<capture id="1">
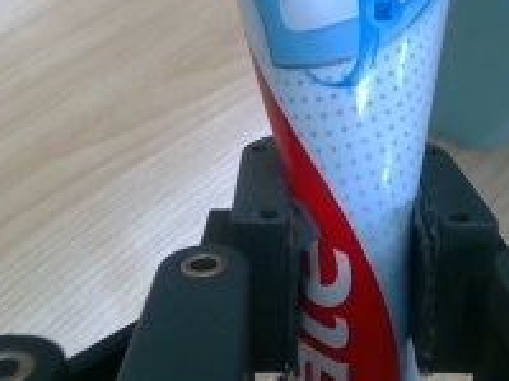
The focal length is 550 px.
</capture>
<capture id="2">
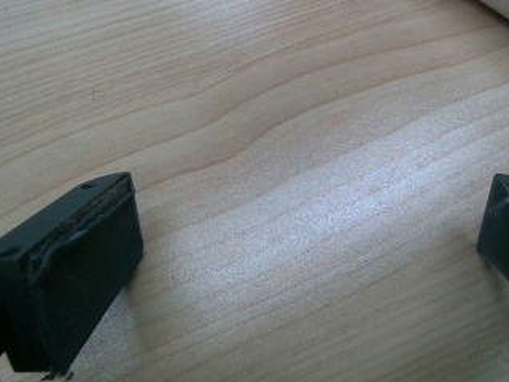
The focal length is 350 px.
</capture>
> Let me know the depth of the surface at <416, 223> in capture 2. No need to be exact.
It's 4 inches away.
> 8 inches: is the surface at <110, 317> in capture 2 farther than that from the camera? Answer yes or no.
No.
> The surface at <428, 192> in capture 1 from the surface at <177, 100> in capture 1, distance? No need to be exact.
Around 7 inches.
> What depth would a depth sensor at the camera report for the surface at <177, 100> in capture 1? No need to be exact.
The camera is 10 inches from the surface at <177, 100> in capture 1.
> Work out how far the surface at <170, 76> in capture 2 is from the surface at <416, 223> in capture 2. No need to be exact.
I'd say 4 inches.
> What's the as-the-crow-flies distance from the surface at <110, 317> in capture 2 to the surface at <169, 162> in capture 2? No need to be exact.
My estimate is 2 inches.
